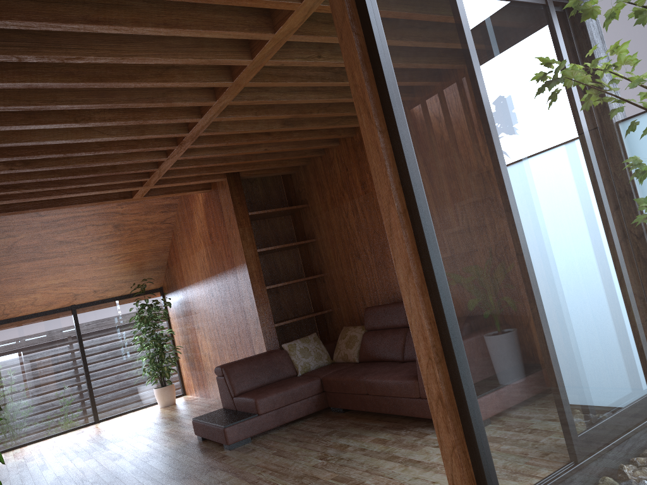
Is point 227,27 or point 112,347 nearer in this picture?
point 227,27

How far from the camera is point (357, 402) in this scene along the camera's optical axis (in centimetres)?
430

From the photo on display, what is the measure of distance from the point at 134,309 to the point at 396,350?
4601 mm

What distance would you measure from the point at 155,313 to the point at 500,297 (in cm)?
597

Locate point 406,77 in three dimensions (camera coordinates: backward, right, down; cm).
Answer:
(-217, 29, -65)

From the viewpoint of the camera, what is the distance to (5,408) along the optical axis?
22.1ft

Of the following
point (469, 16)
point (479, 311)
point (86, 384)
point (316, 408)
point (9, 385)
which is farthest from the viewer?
point (86, 384)

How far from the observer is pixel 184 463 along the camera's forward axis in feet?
13.6

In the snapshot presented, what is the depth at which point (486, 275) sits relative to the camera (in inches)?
78.5

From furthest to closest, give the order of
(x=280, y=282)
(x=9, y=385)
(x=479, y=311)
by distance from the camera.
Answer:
1. (x=9, y=385)
2. (x=280, y=282)
3. (x=479, y=311)

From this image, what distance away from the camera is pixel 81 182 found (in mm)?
4562

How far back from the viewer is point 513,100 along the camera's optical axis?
1782mm

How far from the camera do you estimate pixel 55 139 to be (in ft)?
11.4

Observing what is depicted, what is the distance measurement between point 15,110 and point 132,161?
135 centimetres

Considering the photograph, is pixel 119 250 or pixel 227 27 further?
pixel 119 250

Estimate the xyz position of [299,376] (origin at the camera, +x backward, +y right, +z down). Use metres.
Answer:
(-4.92, -0.29, 1.15)

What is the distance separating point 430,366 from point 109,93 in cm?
229

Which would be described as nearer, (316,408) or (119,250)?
(316,408)

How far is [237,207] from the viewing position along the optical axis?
551 centimetres

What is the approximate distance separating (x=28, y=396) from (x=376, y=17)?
669 cm

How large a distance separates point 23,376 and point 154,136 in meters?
4.69

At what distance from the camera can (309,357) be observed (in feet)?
16.8

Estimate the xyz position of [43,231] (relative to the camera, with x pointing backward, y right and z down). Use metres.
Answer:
(-6.13, -3.16, -0.16)
